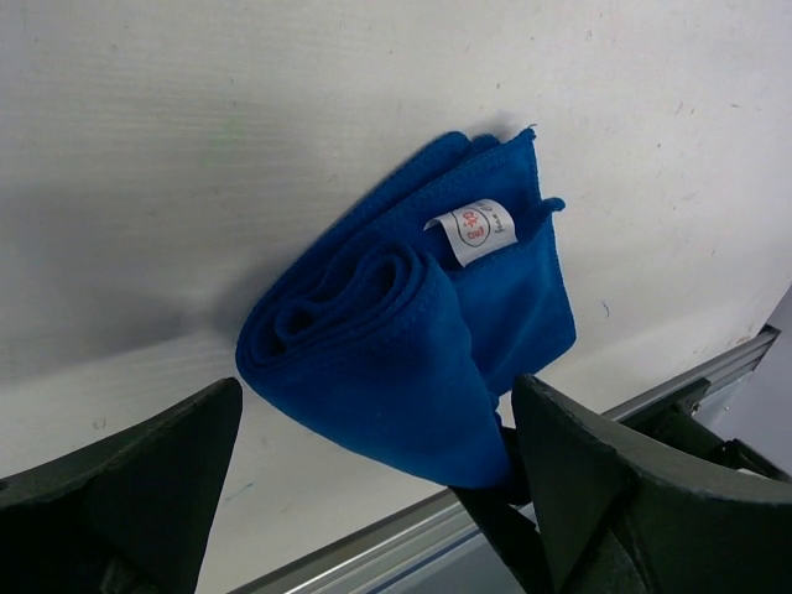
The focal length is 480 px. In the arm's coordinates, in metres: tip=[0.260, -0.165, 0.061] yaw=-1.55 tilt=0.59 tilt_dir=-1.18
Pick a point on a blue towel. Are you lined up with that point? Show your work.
Blue towel: at (389, 347)
Where the gripper would land: (366, 367)
Offset right in the image: about 0.007 m
Offset up in the image: about 0.006 m
Image right, in the arm's axes = (cos(yaw), sin(yaw)) = (cos(-1.55), sin(-1.55)) = (0.021, -1.000)
Image up, in the arm's axes = (-sin(yaw), cos(yaw)) = (1.000, 0.021)
Move = offset right * image right + offset up * image up = 0.007 * (0.021, -1.000) + 0.006 * (1.000, 0.021) = (0.006, -0.007) m
Target = tip + move = (0.260, -0.165) + (0.006, -0.007) = (0.266, -0.172) m
Distance to move = sqrt(0.006^2 + (-0.007)^2) = 0.009 m
Lined up (within 0.02 m)? 0.009 < 0.02, so yes
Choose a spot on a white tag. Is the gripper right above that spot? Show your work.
White tag: at (479, 228)
Where the gripper would land: (366, 367)
Offset right in the image: about 0.060 m
Offset up in the image: about 0.024 m
Image right, in the arm's axes = (cos(yaw), sin(yaw)) = (cos(-1.55), sin(-1.55)) = (0.021, -1.000)
Image up, in the arm's axes = (-sin(yaw), cos(yaw)) = (1.000, 0.021)
Move = offset right * image right + offset up * image up = 0.060 * (0.021, -1.000) + 0.024 * (1.000, 0.021) = (0.025, -0.059) m
Target = tip + move = (0.260, -0.165) + (0.025, -0.059) = (0.285, -0.224) m
Distance to move = sqrt(0.025^2 + (-0.059)^2) = 0.064 m
Lined up (within 0.02 m)? 0.064 >= 0.02, so no
